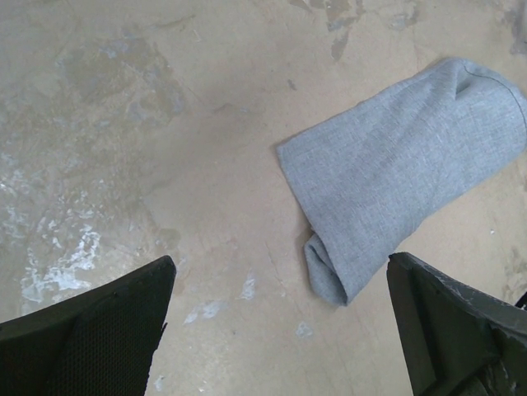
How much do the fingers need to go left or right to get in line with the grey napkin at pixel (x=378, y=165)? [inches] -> right by 3.1
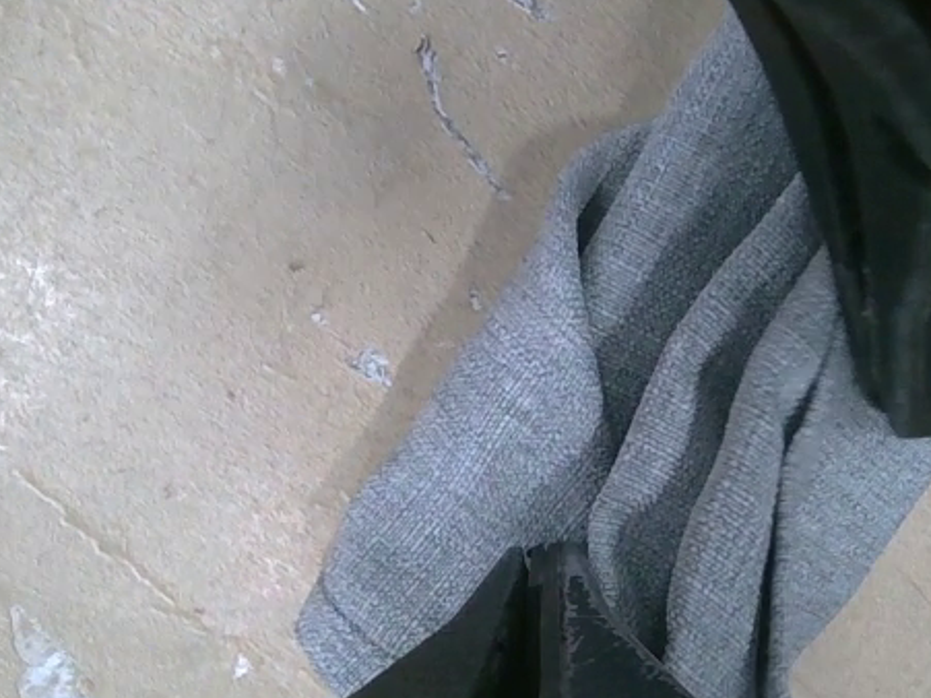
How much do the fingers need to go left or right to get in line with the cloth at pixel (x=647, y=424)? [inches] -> right by 0.7
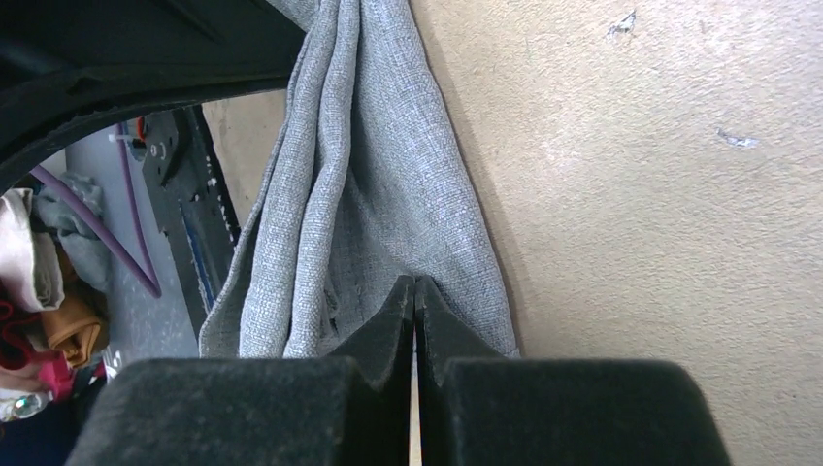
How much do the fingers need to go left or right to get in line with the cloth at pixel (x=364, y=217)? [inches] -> left by 0.7
